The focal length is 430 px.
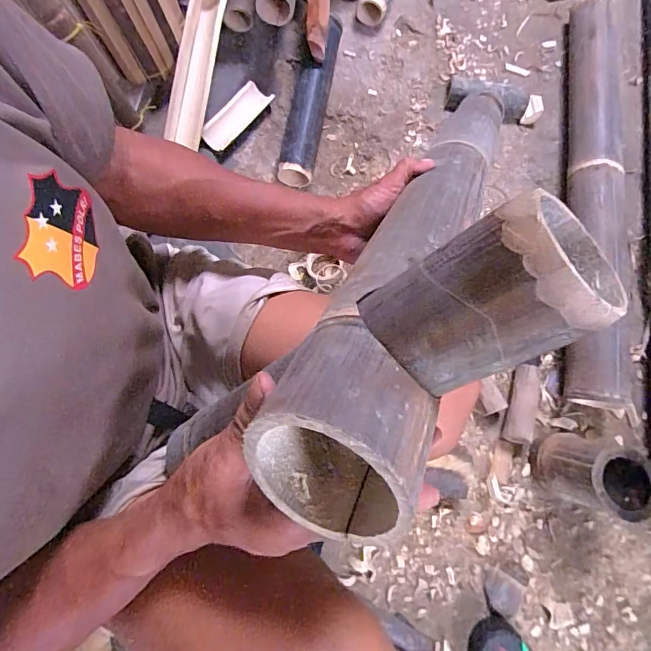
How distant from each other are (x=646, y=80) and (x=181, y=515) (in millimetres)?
1179

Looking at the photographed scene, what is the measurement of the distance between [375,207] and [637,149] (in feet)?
2.636

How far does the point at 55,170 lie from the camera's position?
198mm

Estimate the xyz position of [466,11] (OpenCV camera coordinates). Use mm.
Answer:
(323, -728, 927)

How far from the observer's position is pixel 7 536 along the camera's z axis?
24.1 cm

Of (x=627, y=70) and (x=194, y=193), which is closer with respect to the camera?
(x=194, y=193)

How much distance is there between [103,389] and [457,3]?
1120 mm

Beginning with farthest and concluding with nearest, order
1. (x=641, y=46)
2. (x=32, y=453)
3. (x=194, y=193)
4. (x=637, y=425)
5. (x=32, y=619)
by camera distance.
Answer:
(x=641, y=46) → (x=637, y=425) → (x=194, y=193) → (x=32, y=619) → (x=32, y=453)

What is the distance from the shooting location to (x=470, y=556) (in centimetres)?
74.4

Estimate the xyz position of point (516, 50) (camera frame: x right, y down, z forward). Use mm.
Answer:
(420, -614, 908)

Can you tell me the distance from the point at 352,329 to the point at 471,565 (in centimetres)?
66.5

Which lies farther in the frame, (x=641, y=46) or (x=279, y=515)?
(x=641, y=46)

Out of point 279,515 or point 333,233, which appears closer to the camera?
point 279,515

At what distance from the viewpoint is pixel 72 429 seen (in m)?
0.264

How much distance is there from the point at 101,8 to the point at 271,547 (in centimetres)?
81.0

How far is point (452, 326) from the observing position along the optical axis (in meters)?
0.196

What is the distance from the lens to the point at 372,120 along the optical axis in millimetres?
867

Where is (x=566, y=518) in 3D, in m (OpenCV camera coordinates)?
(0.384, 0.301, 0.769)

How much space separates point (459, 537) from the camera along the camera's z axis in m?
0.747

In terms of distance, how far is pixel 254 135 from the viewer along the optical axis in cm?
82.8

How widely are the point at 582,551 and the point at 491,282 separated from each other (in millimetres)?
773

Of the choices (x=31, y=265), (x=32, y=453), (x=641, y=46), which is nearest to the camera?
(x=31, y=265)

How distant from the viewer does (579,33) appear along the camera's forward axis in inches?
34.88
